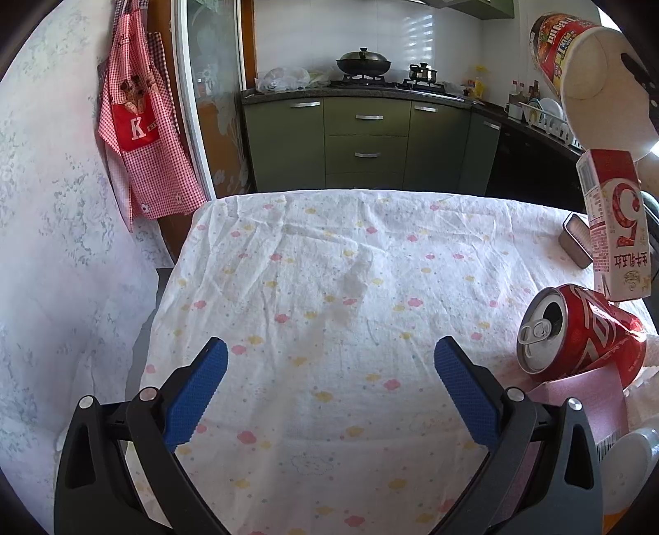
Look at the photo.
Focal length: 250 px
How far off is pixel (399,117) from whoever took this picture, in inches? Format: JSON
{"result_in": 44}

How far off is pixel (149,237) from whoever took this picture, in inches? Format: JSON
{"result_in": 33}

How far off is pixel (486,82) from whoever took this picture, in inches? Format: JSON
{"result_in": 48}

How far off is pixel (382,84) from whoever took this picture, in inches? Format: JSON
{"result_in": 45}

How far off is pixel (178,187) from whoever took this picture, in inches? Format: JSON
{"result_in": 25}

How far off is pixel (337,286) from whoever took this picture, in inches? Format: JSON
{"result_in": 8}

